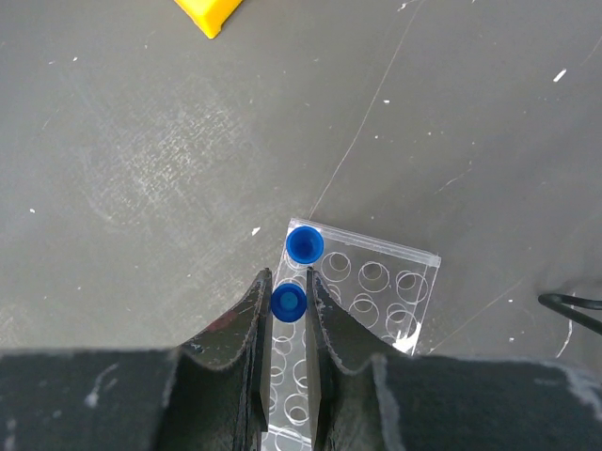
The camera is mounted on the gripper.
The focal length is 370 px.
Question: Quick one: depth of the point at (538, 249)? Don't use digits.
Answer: eight inches

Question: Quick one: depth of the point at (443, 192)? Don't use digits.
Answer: eight inches

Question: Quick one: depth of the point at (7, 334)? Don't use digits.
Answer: ten inches

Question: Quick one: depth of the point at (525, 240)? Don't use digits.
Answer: eight inches

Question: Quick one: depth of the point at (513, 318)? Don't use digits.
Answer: eight inches

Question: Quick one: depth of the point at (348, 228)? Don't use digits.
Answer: eight inches

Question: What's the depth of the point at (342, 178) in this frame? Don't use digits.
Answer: eight inches

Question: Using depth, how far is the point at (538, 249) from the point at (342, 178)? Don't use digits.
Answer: four inches

